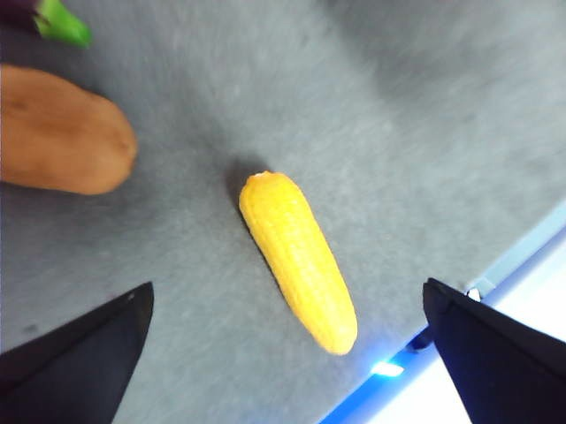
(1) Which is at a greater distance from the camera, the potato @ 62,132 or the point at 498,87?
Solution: point at 498,87
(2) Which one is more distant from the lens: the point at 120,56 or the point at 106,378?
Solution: point at 120,56
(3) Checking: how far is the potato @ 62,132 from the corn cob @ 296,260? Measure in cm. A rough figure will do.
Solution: 15
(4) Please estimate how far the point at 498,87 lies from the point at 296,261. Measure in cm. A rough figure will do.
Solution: 31
